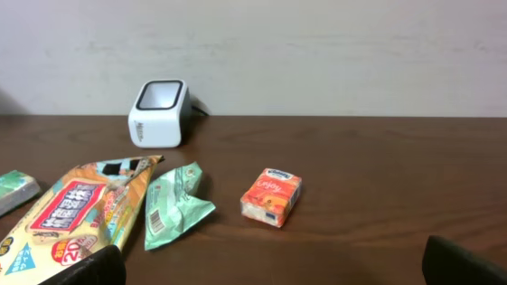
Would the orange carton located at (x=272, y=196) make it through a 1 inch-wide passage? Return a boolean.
False

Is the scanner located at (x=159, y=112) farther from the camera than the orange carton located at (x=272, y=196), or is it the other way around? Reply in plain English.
Measured from the camera, the farther of the scanner located at (x=159, y=112) and the orange carton located at (x=272, y=196) is the scanner.

